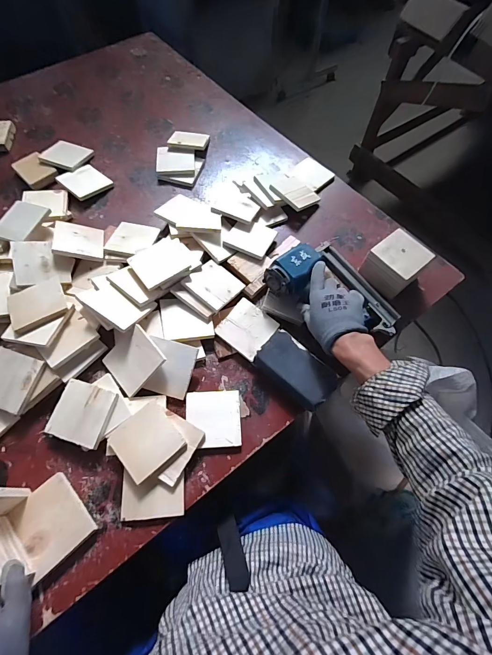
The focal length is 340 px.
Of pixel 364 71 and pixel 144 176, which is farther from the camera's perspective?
pixel 364 71

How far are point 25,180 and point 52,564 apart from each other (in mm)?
743

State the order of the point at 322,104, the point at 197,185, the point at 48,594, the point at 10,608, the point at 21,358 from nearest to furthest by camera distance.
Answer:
the point at 10,608, the point at 48,594, the point at 21,358, the point at 197,185, the point at 322,104

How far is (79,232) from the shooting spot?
675 mm

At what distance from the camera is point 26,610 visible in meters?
0.373

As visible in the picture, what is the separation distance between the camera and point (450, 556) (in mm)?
265

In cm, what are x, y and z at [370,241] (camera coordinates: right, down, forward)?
(26.9, -18.5, 72.6)

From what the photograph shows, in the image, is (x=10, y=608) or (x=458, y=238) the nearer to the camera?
(x=10, y=608)

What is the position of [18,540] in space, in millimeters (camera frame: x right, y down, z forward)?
(-307, 288, 455)

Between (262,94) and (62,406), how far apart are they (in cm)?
195.5

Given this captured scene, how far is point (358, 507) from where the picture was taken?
2.524 feet

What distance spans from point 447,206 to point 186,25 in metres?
1.389

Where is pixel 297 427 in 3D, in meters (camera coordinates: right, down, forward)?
(0.153, 0.298, 1.000)

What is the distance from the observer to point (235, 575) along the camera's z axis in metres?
0.439

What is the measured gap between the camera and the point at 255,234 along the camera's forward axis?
2.298 feet

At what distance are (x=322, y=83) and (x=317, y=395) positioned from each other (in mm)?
2033

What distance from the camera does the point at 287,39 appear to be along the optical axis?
5.698ft

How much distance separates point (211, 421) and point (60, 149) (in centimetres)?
72.5

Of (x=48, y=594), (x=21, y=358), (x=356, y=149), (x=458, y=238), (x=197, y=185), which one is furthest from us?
(x=356, y=149)

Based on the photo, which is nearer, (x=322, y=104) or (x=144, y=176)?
(x=144, y=176)

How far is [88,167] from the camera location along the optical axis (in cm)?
78.2

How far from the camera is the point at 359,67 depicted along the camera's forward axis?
82.76 inches

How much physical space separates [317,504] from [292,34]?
2137mm
